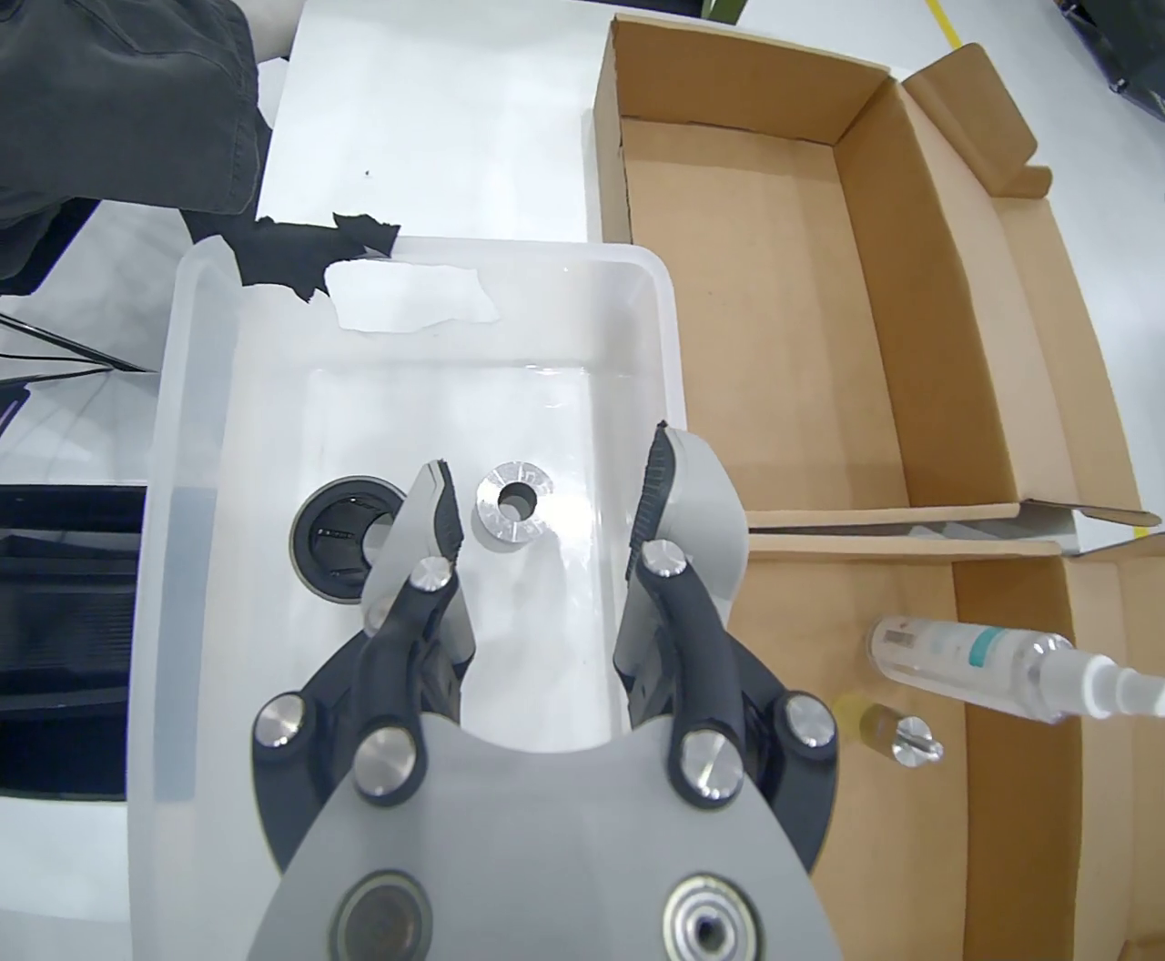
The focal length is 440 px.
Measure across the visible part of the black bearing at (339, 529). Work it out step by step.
Physical size ≈ 4.9 cm
Endpoints: (312, 592), (363, 476)
Apparent size = √((363 − 312)² + (592 − 476)²) = 127 px
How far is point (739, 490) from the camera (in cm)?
27.2
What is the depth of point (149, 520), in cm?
14.2
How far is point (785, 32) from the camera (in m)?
1.271
